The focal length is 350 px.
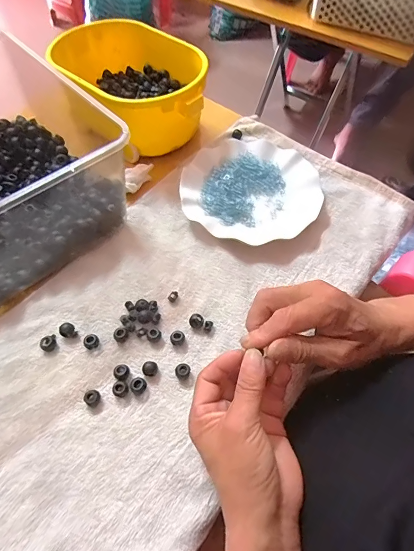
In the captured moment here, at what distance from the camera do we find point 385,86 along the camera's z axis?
1.208 metres

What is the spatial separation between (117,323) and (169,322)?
0.186 ft

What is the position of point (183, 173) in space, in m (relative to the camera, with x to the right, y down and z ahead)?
(-0.031, -0.139, 0.480)

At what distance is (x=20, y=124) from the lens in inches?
19.29

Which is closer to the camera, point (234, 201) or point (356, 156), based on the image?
point (234, 201)

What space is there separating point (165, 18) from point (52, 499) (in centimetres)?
210.8

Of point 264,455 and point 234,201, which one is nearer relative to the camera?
point 264,455

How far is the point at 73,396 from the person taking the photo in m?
0.348

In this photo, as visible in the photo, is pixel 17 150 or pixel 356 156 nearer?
pixel 17 150

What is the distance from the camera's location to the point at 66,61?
1.805 ft

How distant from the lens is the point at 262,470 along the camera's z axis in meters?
0.247

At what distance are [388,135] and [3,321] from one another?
1.403m

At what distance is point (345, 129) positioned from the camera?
54.86 inches

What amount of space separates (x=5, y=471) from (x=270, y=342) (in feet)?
0.857

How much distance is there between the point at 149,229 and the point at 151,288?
8.9 centimetres

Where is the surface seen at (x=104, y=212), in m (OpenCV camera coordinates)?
(-0.119, -0.073, 0.408)

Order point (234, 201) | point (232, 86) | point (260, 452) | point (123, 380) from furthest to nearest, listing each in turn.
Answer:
point (232, 86), point (234, 201), point (123, 380), point (260, 452)

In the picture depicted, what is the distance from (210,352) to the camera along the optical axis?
14.64 inches

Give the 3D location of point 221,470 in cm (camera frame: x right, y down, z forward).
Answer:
(1.1, 14.2, 25.7)

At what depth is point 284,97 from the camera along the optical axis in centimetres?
136.2

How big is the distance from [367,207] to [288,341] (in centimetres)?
27.8

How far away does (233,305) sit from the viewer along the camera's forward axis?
39.8 centimetres

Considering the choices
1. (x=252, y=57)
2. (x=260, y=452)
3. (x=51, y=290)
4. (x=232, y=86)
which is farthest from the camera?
(x=232, y=86)
